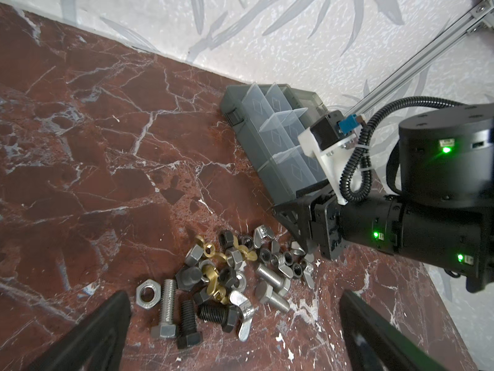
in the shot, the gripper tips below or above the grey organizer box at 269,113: below
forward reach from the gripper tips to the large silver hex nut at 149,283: 8.7 cm
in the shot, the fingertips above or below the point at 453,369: above
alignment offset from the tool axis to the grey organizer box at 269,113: 6.0 cm right and 2.7 cm up
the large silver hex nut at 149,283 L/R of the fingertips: left
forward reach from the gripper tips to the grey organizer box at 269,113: 31.6 cm
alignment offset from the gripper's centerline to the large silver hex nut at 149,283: 8.9 cm left and 9.6 cm down
